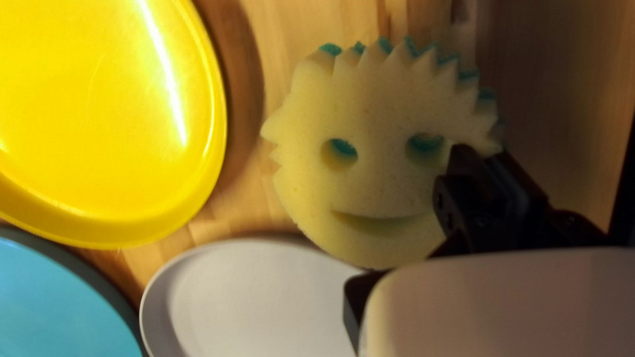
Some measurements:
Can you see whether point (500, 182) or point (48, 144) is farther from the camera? Point (48, 144)
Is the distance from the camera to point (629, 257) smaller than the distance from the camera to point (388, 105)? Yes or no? Yes
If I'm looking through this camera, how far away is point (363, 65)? 13.8 centimeters
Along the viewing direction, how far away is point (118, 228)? 30.1 centimeters
